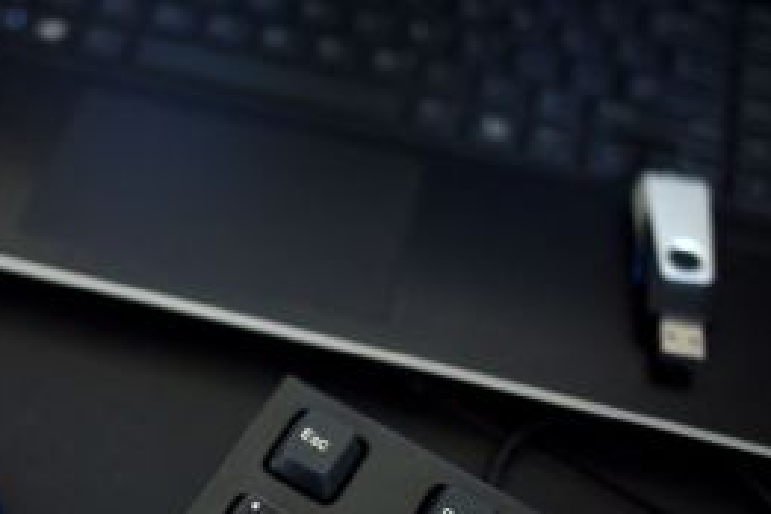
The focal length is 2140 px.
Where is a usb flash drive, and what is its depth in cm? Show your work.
Pixel: (674, 267)
Endpoints: (669, 175), (683, 370)
Apparent size = √((683 - 669)² + (370 - 175)²) = 196 px
Actual size ≈ 5.3 cm
Distance = focal length · actual size / apparent size = 2140 · 5.3 / 196 = 57.9 cm
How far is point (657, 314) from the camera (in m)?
0.57
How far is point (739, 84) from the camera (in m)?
0.63
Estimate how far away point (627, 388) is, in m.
0.56
